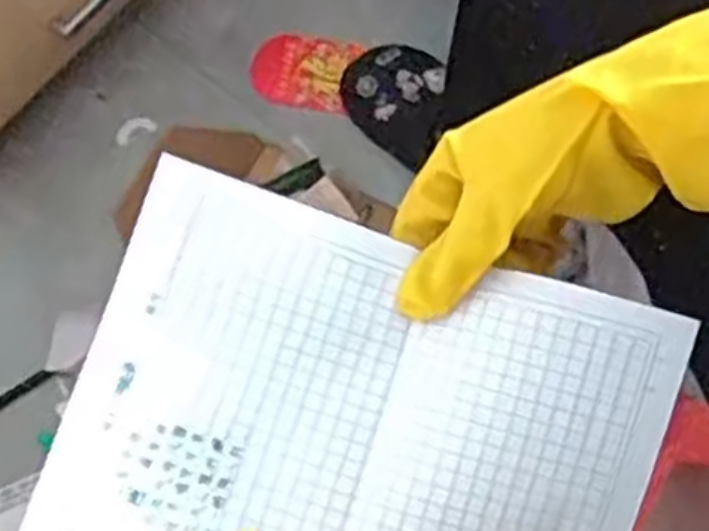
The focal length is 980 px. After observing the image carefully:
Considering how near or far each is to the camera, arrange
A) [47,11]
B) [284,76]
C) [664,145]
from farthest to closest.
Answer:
1. [284,76]
2. [47,11]
3. [664,145]

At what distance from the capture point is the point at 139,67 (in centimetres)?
104.6

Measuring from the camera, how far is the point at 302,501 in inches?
17.58

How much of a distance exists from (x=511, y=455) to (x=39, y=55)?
2.225 feet

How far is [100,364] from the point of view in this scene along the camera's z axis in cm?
44.5

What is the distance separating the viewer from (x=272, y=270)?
0.453 m

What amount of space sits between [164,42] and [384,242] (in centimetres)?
65.8

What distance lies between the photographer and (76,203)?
1.046 m

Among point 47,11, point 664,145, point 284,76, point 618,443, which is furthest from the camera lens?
point 284,76

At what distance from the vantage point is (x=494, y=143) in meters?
0.435

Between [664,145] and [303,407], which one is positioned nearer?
[664,145]

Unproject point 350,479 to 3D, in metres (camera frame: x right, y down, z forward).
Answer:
(-0.002, 0.098, 0.445)

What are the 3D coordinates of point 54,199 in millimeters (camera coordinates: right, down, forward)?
(-305, -67, 1043)

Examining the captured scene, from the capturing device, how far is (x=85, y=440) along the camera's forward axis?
43.5 cm

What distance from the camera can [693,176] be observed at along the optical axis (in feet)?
1.299

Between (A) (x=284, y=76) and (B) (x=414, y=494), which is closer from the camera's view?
(B) (x=414, y=494)

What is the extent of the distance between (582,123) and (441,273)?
0.092 meters

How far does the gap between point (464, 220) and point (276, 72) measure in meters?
0.644

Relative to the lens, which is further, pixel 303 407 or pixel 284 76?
pixel 284 76

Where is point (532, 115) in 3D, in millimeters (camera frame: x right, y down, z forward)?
(77, -65, 424)

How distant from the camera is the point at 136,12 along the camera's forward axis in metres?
1.035

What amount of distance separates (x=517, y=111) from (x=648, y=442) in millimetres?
162

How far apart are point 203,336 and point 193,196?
0.063m
